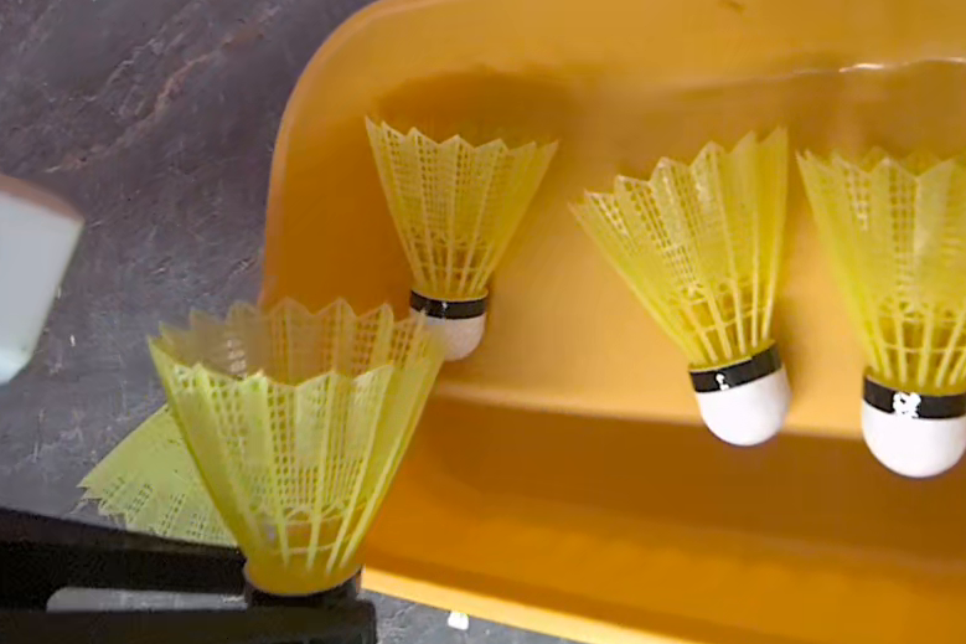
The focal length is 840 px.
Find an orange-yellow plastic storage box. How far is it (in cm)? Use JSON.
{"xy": [905, 20], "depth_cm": 22.8}
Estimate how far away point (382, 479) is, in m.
0.187
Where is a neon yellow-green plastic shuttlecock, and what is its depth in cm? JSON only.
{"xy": [294, 392], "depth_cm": 17.6}
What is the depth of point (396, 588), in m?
0.231
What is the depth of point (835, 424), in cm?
24.2
